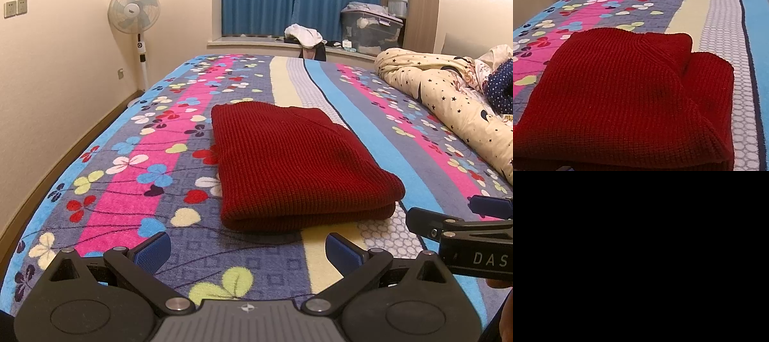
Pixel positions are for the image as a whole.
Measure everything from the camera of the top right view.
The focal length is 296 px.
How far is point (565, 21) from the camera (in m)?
0.789
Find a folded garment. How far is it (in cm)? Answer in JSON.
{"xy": [624, 108], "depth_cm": 30.9}
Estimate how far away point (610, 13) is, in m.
0.840
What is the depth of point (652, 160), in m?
0.272
